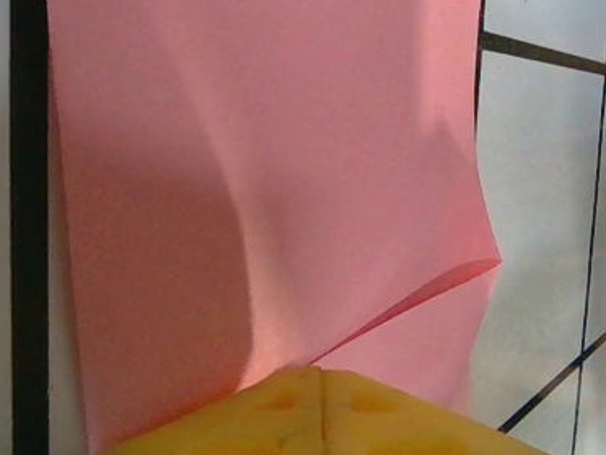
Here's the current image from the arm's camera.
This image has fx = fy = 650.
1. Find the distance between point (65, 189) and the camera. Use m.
0.067
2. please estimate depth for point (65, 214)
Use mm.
68
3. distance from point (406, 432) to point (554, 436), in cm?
16.6
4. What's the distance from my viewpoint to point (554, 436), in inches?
8.6
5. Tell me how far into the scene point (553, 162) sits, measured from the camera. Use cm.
18.1
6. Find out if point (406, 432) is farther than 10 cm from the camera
Nope
